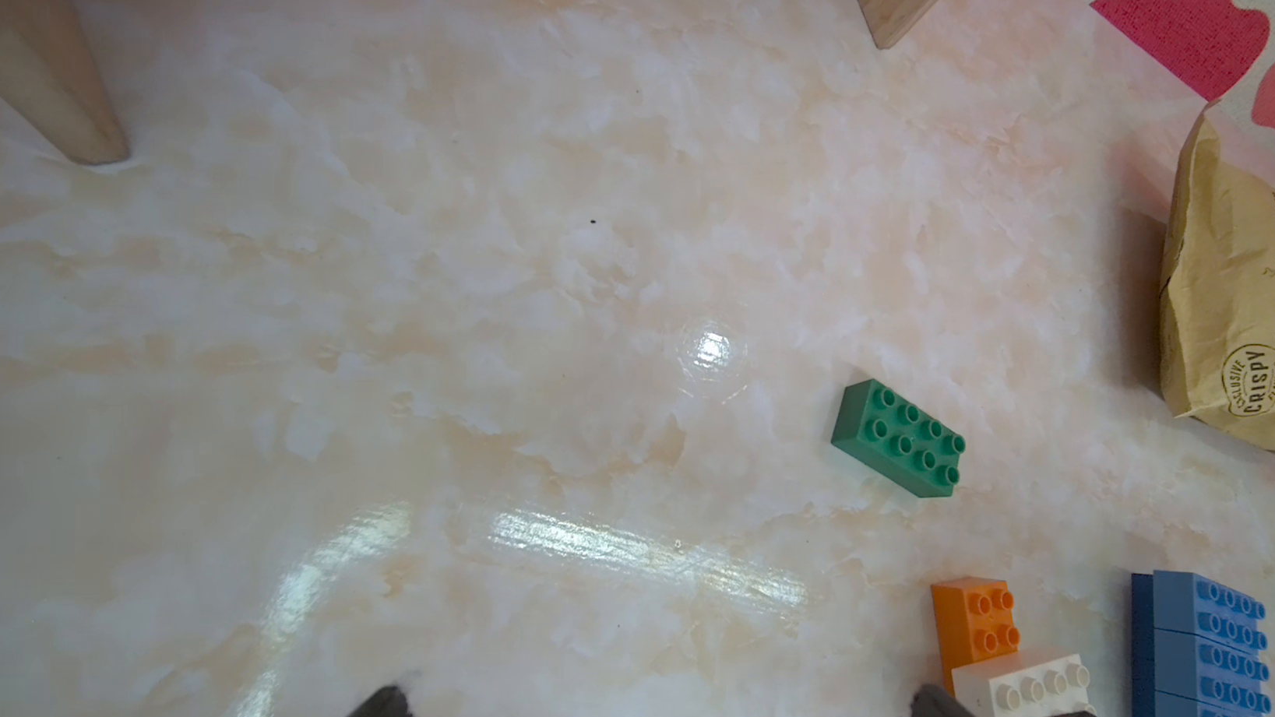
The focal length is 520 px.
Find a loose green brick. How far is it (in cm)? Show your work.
Pixel: (896, 437)
Endpoints: (840, 405), (959, 475)
Span in pixels = √((959 − 840)² + (475 − 405)²) = 138 px
True span ≈ 6.8 cm
Depth = focal length × true span / span in pixels = 520 × 6.8 / 138 = 25.6 cm
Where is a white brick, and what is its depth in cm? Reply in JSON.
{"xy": [1027, 683], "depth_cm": 23.8}
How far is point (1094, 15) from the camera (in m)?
0.44
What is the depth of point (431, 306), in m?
0.20
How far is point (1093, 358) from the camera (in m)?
0.36
